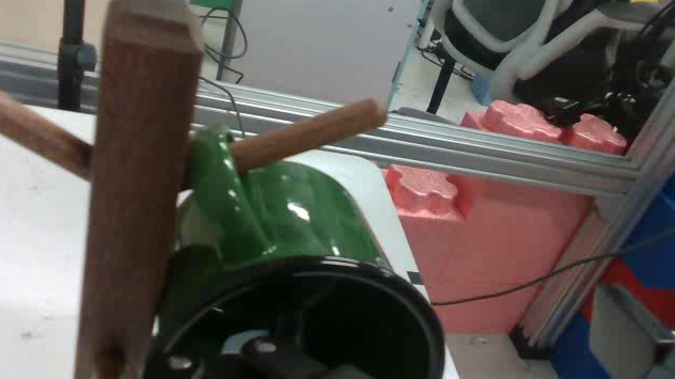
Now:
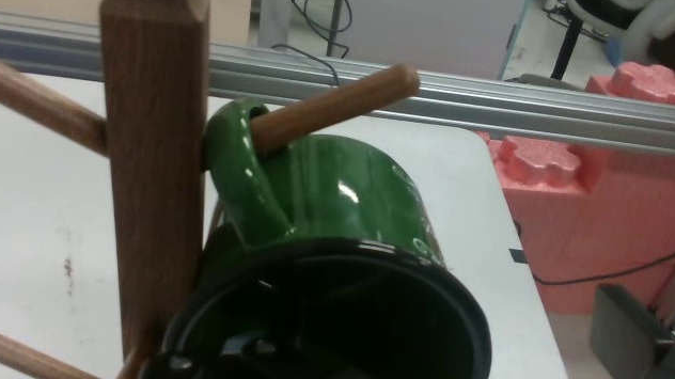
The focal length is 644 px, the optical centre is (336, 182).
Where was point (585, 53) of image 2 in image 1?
[454, 90]
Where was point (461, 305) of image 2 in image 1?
[423, 315]
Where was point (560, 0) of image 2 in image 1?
[432, 40]
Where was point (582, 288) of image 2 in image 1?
[461, 309]
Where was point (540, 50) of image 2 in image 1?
[416, 86]
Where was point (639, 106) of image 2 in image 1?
[510, 140]
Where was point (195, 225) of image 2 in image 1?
[166, 246]
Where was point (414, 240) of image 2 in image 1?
[375, 255]
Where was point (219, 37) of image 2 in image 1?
hidden
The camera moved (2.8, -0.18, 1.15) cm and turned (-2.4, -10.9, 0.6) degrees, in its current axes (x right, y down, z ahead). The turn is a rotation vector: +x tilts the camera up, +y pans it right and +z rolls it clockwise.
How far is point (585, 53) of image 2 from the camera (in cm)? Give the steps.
Same point in image 1: (454, 90)
Lens distortion: small
Corrected for the turn = (454, 90) rotated by (2.4, 10.9, -0.6) degrees = (587, 54)
Shift in x = 587 - 585 = 2 px, too small to triangulate
Depth ≈ 241.3 cm
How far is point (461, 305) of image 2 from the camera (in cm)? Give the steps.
Same point in image 1: (423, 315)
Lens distortion: small
Corrected for the turn = (423, 315) rotated by (2.4, 10.9, -0.6) degrees = (553, 291)
Shift in x = 553 - 461 = 92 px
Pixels from centre = 553 - 336 = 217 px
Depth = (focal length * move right - pixels from centre * move ahead) / shift = (644 * 2.8 - 217 * 1.15) / 92 = (1803.2 - 249.55) / 92 = 1553.65 / 92 = 16.9 cm
